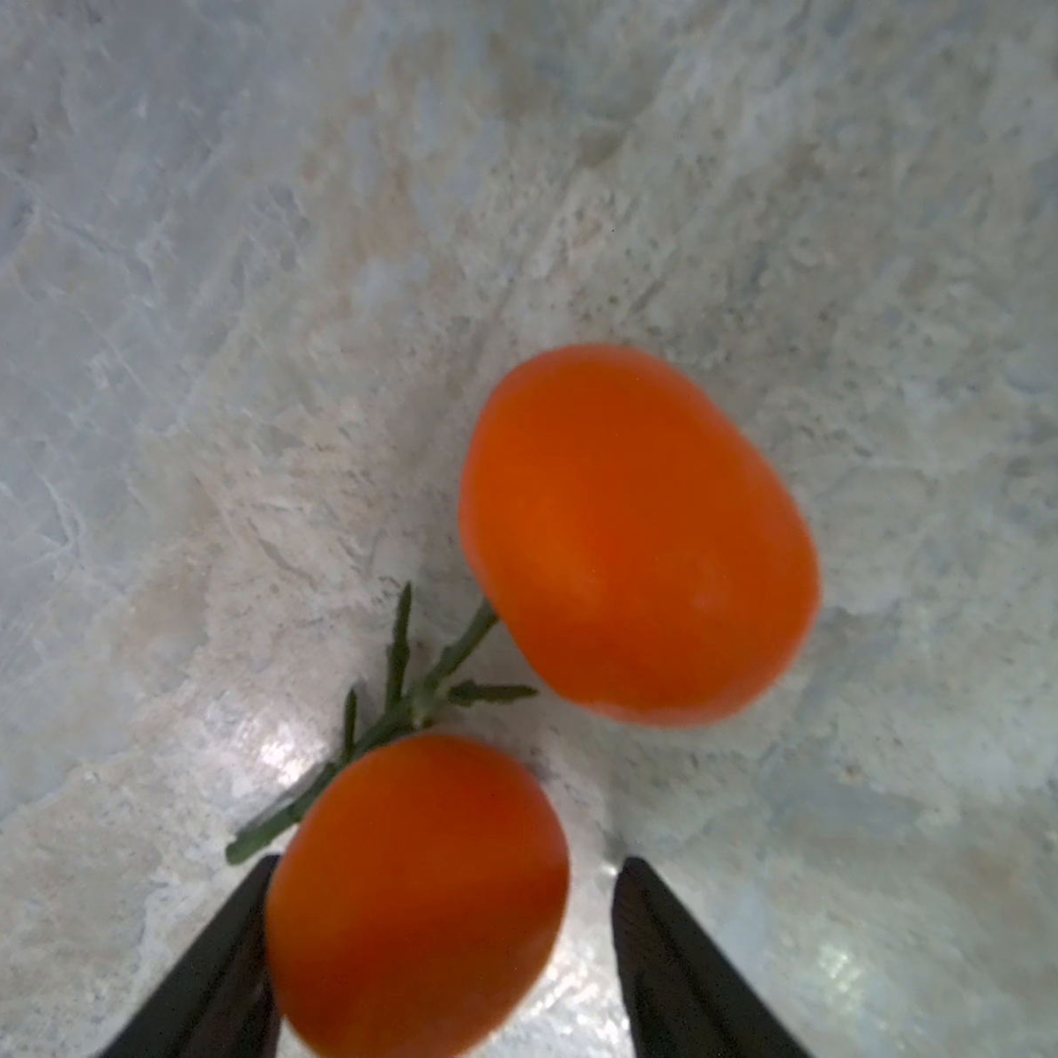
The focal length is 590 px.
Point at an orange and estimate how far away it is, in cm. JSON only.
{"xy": [415, 902], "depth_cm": 7.1}
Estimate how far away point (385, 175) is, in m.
0.092
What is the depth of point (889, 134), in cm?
8.3
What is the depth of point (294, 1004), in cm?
7.2
